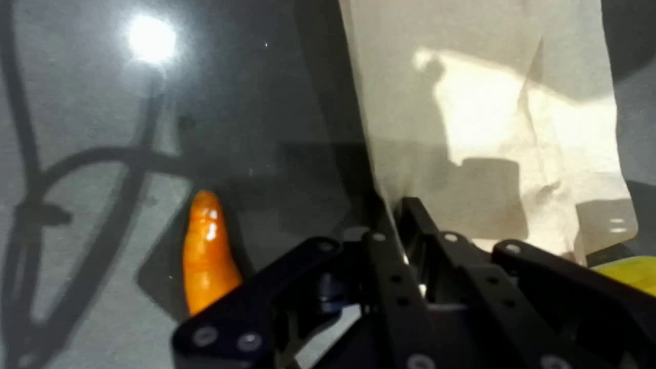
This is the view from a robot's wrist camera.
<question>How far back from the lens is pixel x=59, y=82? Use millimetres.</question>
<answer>Maybe 149 mm.</answer>
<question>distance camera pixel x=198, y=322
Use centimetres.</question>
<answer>I'd say 8.7 cm.</answer>
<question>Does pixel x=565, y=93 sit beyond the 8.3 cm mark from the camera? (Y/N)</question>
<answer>Y</answer>
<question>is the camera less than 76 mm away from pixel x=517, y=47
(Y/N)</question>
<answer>N</answer>
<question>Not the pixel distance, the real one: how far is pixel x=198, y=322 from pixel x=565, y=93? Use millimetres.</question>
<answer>About 180 mm apart.</answer>
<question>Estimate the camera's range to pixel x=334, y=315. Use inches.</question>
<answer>I'd say 4.8 in.</answer>
